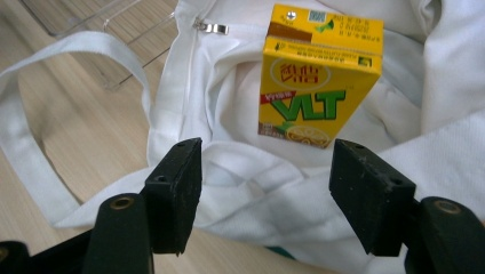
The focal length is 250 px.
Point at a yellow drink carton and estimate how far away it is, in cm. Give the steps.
Location: (317, 74)
Edge pixels: (262, 69), (371, 88)
Span in the image = √((371 − 262)² + (88 − 69)²) = 111 px
Actual span ≈ 6.2 cm
Depth = focal length × actual span / span in the image = 250 × 6.2 / 111 = 14.0 cm
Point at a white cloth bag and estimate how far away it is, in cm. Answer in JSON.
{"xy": [446, 85], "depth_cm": 15.3}
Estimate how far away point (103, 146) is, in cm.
23.4
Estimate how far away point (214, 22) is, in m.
0.26
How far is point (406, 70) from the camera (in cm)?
22.3
